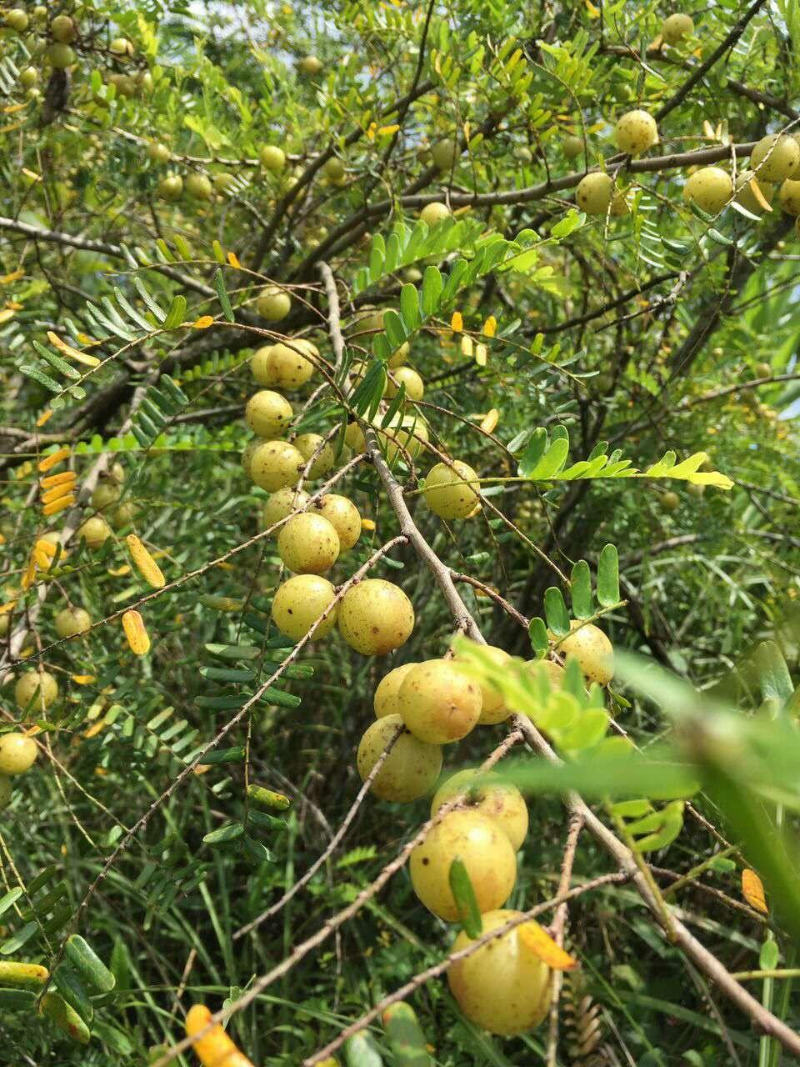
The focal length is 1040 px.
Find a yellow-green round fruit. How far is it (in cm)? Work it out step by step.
Pixel: (500, 979)
Endpoints: (483, 914), (515, 1033)
Size in pixels = sqrt((515 - 483)^2 + (1033 - 914)^2) = 123 px
Physical size: about 2.5 cm
Distance from the camera = focal length * physical size / size in pixels = 1040 * 2.5 / 123 = 21.1 cm
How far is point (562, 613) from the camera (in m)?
0.28
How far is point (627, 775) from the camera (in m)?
0.14
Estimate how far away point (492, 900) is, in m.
0.23
